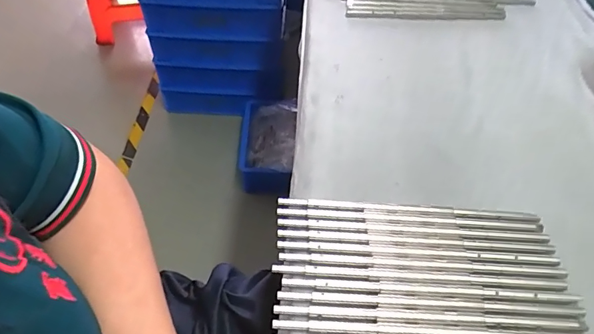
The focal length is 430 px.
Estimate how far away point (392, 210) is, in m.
0.348
